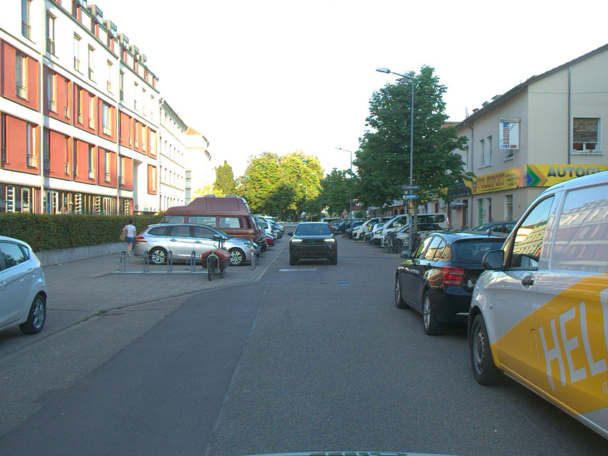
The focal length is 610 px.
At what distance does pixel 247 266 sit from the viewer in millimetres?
21810

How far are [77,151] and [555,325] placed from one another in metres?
42.3

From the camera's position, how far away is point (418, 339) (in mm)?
8168

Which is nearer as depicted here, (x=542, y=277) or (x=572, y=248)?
(x=572, y=248)

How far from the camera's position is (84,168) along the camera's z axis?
43723 mm

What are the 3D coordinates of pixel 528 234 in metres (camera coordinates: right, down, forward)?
(1.94, 0.05, 5.24)

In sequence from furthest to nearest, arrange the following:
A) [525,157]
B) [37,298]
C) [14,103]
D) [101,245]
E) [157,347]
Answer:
[14,103] > [525,157] > [101,245] > [37,298] > [157,347]

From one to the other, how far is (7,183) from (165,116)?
1584 inches

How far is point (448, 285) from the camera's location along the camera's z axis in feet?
26.4

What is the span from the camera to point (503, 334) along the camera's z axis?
216 inches

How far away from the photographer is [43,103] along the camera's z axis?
3656cm

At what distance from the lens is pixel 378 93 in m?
33.7

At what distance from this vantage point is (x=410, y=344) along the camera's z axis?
7.91m

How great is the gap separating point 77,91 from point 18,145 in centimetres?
975

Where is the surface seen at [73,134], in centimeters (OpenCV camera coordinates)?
(-1539, -595, 4145)

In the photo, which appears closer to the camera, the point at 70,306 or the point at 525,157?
the point at 70,306

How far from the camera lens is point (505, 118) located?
30583 mm

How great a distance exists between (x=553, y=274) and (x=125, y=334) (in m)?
6.64

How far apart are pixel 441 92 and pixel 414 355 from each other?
1117 inches

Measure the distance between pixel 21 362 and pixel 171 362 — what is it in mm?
2003

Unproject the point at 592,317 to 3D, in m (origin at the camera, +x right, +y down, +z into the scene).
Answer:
(1.77, 0.52, 3.72)

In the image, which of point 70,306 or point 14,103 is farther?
point 14,103

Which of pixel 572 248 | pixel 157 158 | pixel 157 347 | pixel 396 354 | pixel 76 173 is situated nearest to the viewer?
pixel 572 248
